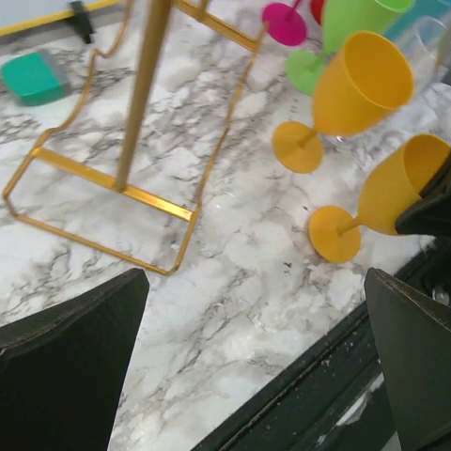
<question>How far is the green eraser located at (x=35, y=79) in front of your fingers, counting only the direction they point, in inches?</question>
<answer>approx. 10.2 inches</answer>
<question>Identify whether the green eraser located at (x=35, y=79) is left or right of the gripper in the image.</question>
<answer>left</answer>
